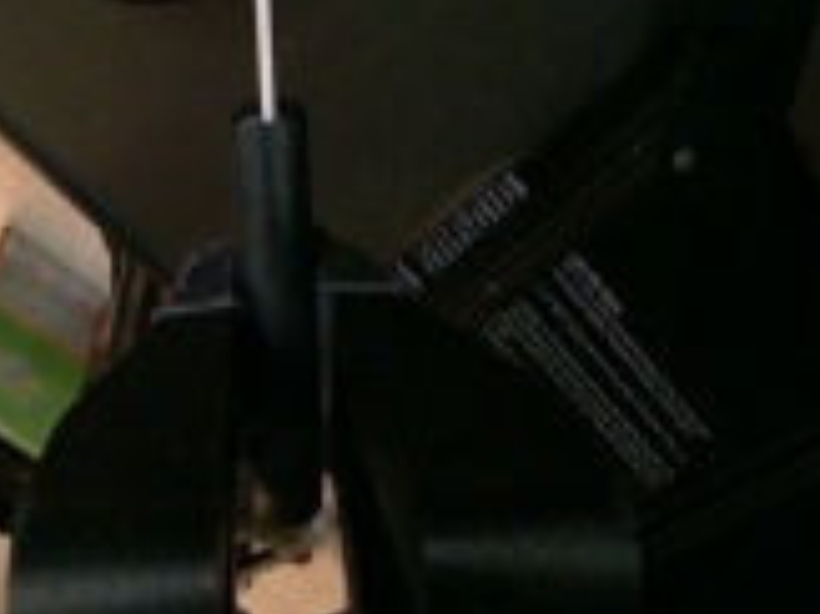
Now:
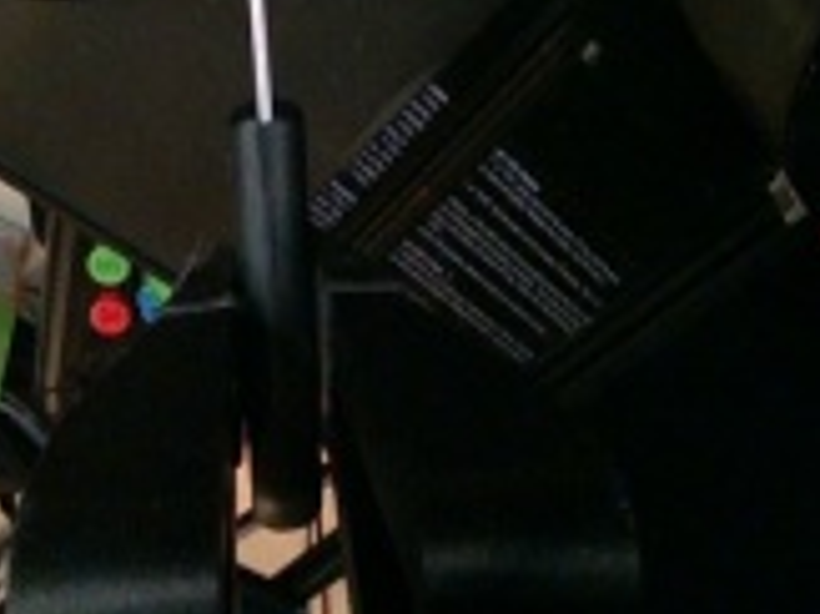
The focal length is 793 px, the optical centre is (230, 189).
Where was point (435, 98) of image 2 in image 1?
[512, 190]
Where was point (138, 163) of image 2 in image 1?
[201, 205]
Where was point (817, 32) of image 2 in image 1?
moved
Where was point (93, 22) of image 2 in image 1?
[169, 51]
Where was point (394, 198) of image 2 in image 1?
[461, 290]
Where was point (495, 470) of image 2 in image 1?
on the gripper
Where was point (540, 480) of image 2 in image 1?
on the gripper
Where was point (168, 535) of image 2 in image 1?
on the gripper
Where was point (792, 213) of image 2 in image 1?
out of view
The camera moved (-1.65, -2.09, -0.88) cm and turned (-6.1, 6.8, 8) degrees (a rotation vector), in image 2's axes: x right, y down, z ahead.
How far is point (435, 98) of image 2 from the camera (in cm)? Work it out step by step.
In image 1: (512, 190)
Lens distortion: small, but non-square pixels can throw off triangulation
Depth by eye ≈ 37.5 cm
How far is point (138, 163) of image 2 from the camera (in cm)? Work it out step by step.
In image 1: (201, 205)
Lens distortion: small
Corrected for the turn = (201, 205) rotated by (6.1, -6.8, -8) degrees = (102, 131)
Shift in x = 102 − 138 = -36 px
Pixels from centre = 102 − 230 = -128 px
Depth = (focal length × move right − pixels from centre × move ahead) ÷ shift = (793 × (-1.65) − (-128) × (-0.88)) ÷ (-36) = (-1308.45 − 112.64) ÷ (-36) = -1421.09 ÷ (-36) = 39.5 cm
